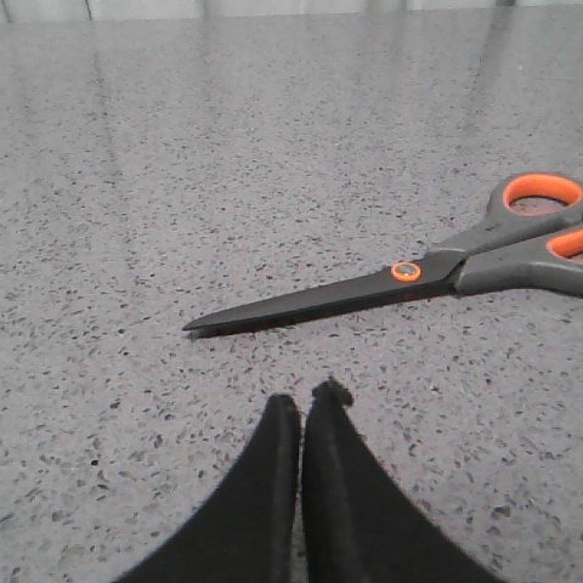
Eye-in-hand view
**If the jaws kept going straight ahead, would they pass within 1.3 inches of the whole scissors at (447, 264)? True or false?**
False.

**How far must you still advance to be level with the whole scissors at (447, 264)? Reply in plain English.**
Estimated 4.4 inches.

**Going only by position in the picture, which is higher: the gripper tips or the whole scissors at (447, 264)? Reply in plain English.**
The whole scissors at (447, 264) is higher in the picture.

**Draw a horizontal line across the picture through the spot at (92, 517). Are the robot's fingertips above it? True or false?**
True.

